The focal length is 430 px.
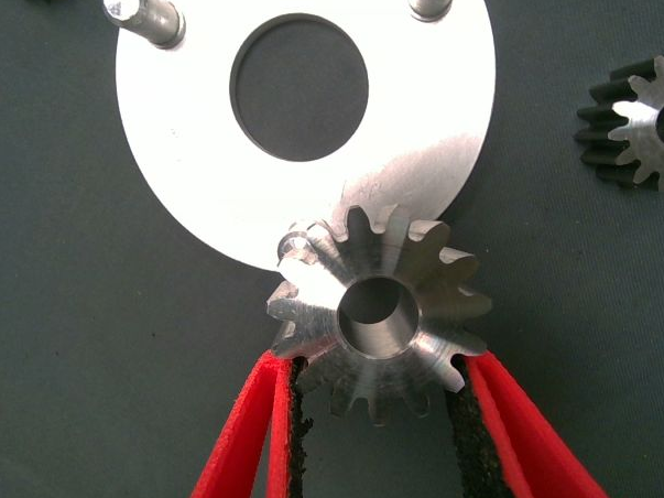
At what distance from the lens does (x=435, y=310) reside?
0.079 meters

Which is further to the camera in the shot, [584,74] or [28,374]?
[28,374]

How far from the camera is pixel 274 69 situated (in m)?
0.156

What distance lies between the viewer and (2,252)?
183 millimetres

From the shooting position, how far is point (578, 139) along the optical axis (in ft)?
0.493

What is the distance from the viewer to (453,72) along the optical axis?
0.473ft

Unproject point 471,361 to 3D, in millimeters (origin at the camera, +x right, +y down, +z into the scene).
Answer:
(26, 21, 78)

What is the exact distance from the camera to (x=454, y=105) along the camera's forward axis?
14.6cm

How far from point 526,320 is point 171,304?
14.7 cm

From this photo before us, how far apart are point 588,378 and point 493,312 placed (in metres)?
0.049

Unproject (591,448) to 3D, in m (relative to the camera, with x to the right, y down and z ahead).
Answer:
(0.111, 0.086, 0.178)

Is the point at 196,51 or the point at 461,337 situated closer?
the point at 461,337

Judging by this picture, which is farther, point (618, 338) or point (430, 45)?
point (618, 338)

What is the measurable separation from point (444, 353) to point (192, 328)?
13.2 cm

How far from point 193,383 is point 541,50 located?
0.191 meters

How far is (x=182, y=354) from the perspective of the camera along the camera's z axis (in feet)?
0.607

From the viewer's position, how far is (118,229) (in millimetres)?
175
